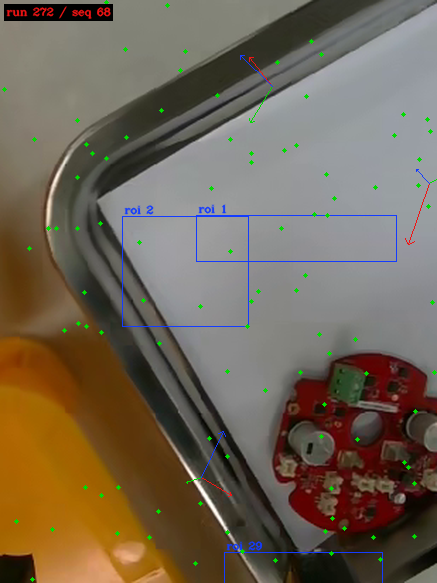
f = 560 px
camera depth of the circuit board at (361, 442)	280 mm.
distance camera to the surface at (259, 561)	257 mm.
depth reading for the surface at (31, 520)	246 mm.
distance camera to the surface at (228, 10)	220 mm.
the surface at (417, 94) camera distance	247 mm.
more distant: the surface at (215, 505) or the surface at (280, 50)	The surface at (215, 505).
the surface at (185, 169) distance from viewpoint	227 mm.
